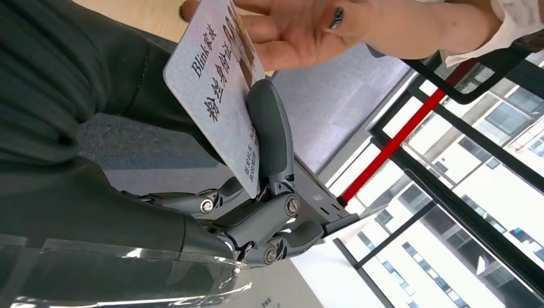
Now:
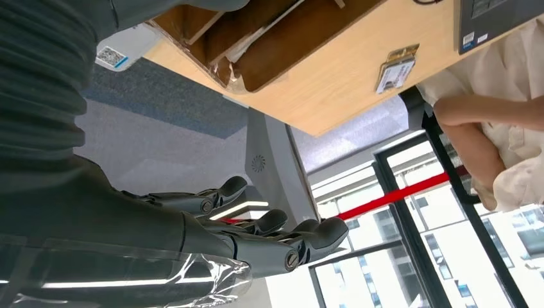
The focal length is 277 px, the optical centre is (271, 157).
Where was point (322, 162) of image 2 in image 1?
[323, 158]
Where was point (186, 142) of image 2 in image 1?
[179, 183]
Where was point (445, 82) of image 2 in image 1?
out of view
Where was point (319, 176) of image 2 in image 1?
[328, 172]
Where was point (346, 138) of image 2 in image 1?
[334, 123]
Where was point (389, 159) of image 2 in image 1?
[385, 129]
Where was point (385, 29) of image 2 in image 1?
out of view
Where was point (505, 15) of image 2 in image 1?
out of view
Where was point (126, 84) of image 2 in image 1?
[92, 141]
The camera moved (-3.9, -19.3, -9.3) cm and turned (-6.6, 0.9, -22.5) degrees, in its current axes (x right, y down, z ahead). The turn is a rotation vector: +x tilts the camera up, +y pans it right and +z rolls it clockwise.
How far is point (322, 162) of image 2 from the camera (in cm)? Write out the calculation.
Match in image 1: (323, 158)
Lens distortion: small
With the camera's turn undone = (323, 158) rotated by (6.6, -0.9, 22.5) degrees = (321, 146)
Disparity in y = 146 − 162 = -16 px
Pixels from centre = 146 − 157 = -11 px
Depth = (focal length × move down − pixels from centre × move ahead) / disparity = (277 × (-19.3) − (-11) × (-9.3)) / (-16) = (-5346.1 − 102.3) / (-16) = -5448.4 / (-16) = 340.5 cm
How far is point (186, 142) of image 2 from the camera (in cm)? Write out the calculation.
Match in image 1: (179, 183)
Lens distortion: small
With the camera's turn undone = (179, 183) rotated by (6.6, -0.9, 22.5) degrees = (177, 114)
Disparity in y = 114 − 142 = -28 px
Pixels from centre = 114 − 157 = -43 px
Depth = (focal length × move down − pixels from centre × move ahead) / disparity = (277 × (-19.3) − (-43) × (-9.3)) / (-28) = (-5346.1 − 399.9) / (-28) = -5746 / (-28) = 205.2 cm
